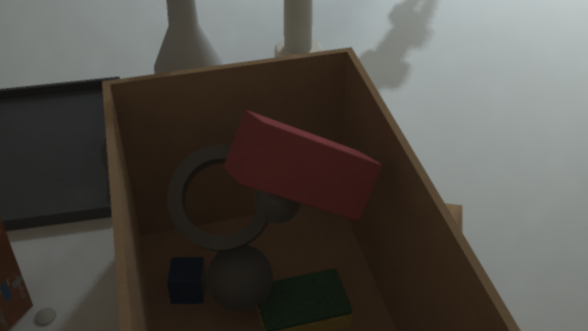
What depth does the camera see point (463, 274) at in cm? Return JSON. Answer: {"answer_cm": 53.7}
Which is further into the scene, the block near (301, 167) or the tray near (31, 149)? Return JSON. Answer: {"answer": "tray"}
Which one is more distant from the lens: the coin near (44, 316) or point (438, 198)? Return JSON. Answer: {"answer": "coin near (44, 316)"}
